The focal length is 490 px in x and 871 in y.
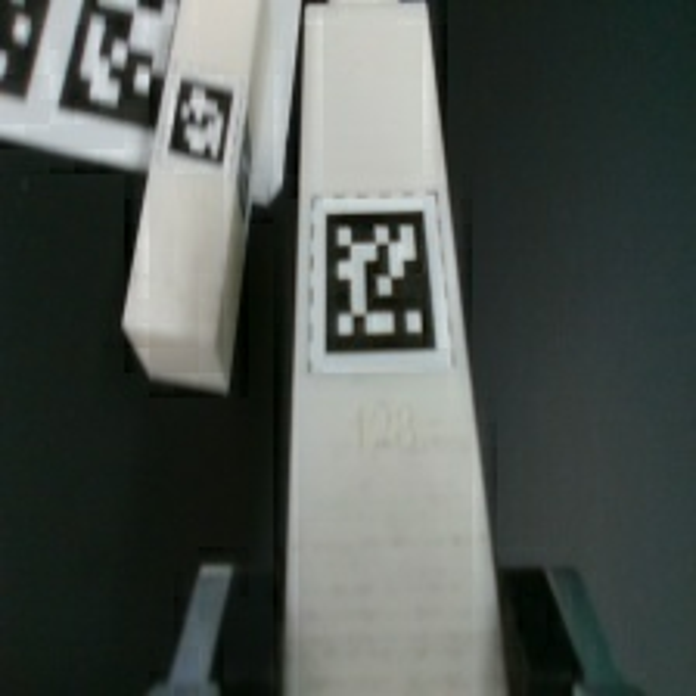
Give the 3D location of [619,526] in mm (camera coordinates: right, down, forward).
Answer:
(105, 41, 194)

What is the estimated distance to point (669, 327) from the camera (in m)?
0.215

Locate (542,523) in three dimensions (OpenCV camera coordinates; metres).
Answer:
(0.073, 0.040, 0.191)

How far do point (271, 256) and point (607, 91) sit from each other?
17.0 centimetres

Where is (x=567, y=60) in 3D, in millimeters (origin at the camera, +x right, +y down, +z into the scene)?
(106, -78, 244)

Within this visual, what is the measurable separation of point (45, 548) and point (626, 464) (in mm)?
221

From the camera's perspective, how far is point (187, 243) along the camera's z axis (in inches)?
6.71

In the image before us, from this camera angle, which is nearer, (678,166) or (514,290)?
(514,290)

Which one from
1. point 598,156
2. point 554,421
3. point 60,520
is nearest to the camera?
point 60,520

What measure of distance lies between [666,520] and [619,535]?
0.068ft

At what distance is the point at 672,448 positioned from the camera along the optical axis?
20.3cm

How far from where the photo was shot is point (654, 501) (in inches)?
7.76

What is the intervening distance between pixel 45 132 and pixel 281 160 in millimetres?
99

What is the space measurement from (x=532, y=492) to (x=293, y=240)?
0.113 meters

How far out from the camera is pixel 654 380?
0.685 feet

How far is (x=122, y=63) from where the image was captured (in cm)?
21.9

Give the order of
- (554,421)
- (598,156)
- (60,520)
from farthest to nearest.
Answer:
(598,156) > (554,421) > (60,520)

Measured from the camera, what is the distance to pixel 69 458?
0.180 m

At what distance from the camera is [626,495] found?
197mm

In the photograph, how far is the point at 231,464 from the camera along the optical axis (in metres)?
0.185

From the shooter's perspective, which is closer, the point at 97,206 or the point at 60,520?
the point at 60,520

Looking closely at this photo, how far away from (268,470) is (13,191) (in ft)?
0.409
